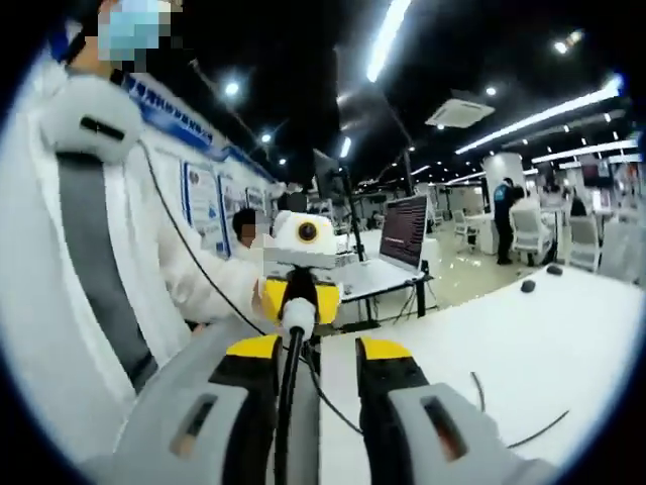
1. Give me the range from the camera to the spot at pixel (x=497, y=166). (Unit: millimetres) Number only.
4102
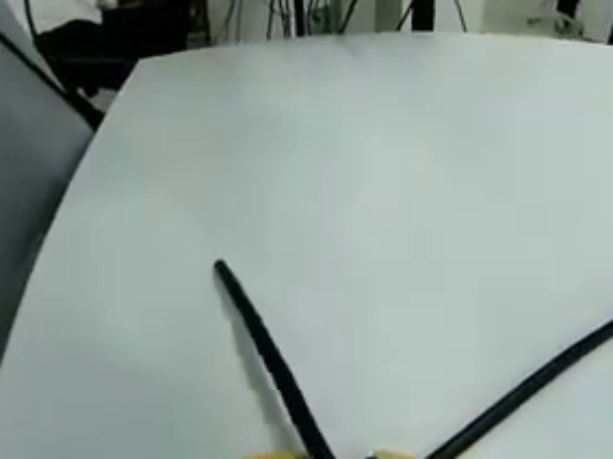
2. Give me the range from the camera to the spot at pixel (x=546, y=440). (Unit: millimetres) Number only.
126
